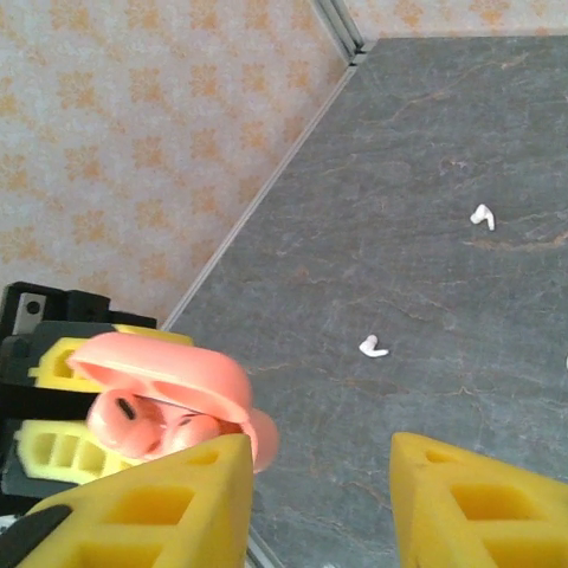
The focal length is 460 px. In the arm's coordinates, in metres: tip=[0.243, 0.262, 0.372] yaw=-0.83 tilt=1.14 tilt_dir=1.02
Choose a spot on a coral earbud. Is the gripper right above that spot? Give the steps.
Coral earbud: pixel (127, 420)
Where the gripper would land: (565, 557)
Gap right in the picture ≈ -0.072 m
Gap up in the picture ≈ 0.020 m
Picture right, in the arm's axes = (cos(yaw), sin(yaw)) = (cos(-0.83), sin(-0.83)) = (0.675, -0.738)
Picture up, in the arm's axes = (-sin(yaw), cos(yaw)) = (0.738, 0.675)
Move = gap right × picture right + gap up × picture up = -0.072 × (0.675, -0.738) + 0.020 × (0.738, 0.675) = (-0.034, 0.067) m
Target = tip + move = (0.243, 0.262) + (-0.034, 0.067) = (0.209, 0.329) m
Length of the move = √((-0.034)² + 0.067²) = 0.075 m
Lined up (within 0.02 m)? 0.075 ≥ 0.02, so no
